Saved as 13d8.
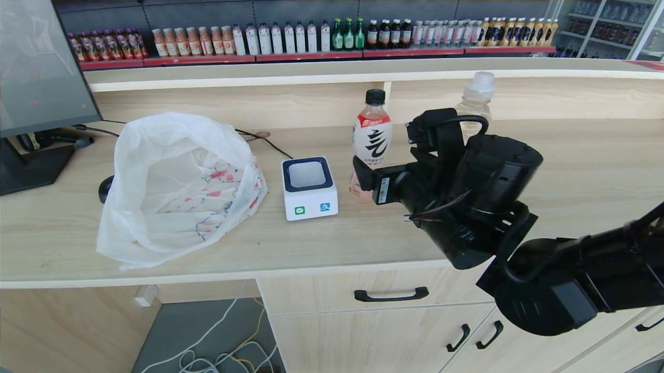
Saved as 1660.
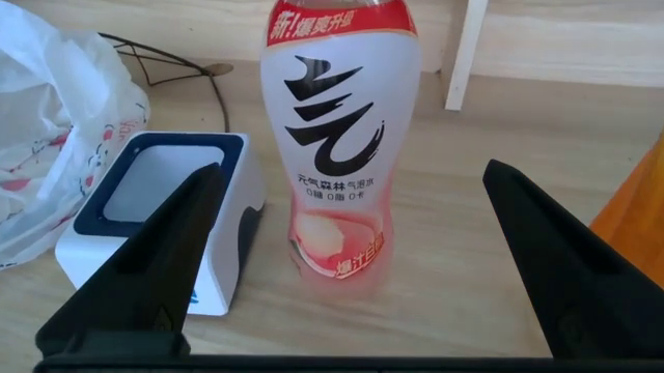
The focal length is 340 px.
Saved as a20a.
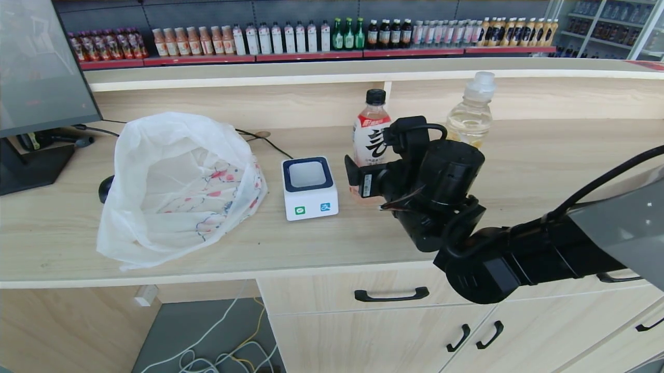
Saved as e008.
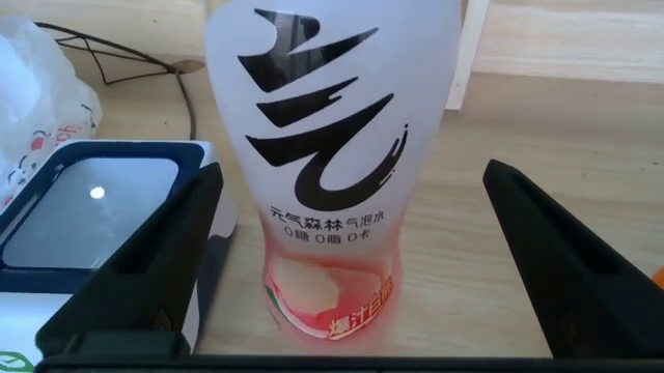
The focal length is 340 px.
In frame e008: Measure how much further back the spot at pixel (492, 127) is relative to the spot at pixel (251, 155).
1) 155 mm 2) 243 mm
2)
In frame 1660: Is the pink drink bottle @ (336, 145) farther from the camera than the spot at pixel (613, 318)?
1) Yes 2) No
1)
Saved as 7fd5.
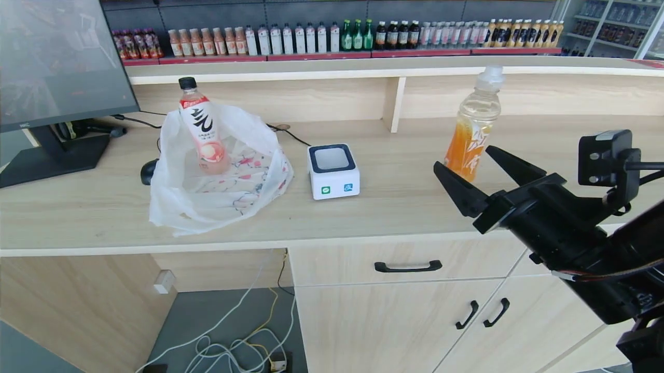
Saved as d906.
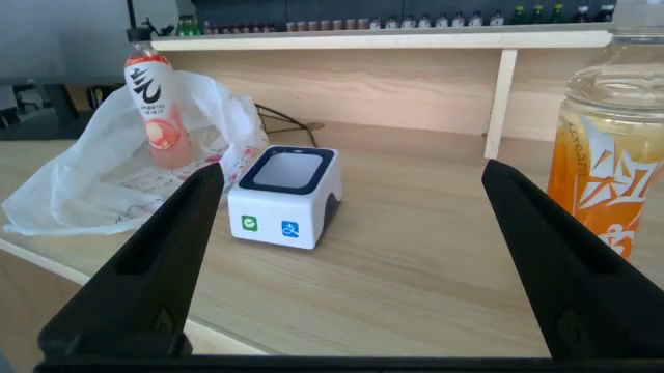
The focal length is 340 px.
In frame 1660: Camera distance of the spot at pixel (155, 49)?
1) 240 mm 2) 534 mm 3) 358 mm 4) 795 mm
2)
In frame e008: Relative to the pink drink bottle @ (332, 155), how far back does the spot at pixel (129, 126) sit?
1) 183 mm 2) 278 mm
2)
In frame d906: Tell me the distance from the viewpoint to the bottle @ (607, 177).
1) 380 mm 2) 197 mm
2)
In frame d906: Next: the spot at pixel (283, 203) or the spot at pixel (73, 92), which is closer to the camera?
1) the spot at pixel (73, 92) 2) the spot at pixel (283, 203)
2)
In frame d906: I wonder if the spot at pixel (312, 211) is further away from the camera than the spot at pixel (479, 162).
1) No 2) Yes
1)
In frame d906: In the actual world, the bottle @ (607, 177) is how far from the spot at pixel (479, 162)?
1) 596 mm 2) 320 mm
2)
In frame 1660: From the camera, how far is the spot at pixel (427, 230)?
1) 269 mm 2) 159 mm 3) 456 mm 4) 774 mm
1)
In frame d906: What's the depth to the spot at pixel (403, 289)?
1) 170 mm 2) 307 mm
2)
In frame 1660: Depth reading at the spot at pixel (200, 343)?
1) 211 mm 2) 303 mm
1)
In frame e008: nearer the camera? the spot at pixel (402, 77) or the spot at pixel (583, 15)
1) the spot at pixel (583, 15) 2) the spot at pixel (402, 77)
2)
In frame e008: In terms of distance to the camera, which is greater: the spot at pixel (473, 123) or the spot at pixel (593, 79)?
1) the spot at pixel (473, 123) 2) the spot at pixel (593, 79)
2)
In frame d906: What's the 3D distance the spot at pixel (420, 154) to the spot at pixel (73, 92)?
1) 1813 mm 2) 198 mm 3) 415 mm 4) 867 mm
4)
